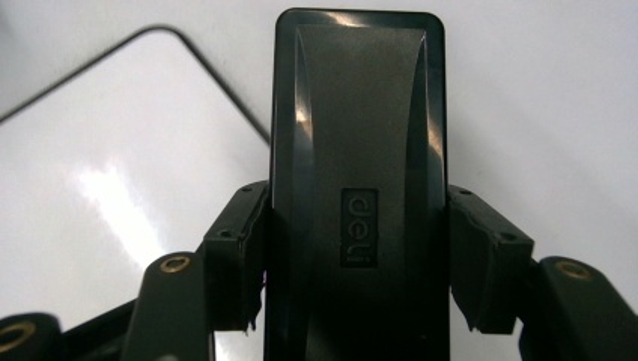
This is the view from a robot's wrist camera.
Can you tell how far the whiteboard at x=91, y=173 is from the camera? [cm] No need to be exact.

It's about 16 cm away.

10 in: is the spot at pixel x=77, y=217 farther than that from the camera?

No

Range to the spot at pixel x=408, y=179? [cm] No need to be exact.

I'd say 8 cm.

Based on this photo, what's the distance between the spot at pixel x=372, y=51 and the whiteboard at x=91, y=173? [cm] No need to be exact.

It's about 15 cm.

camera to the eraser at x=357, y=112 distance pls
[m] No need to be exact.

Roughly 0.08 m from the viewpoint.

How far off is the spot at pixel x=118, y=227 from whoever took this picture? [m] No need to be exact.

I'd estimate 0.15 m.

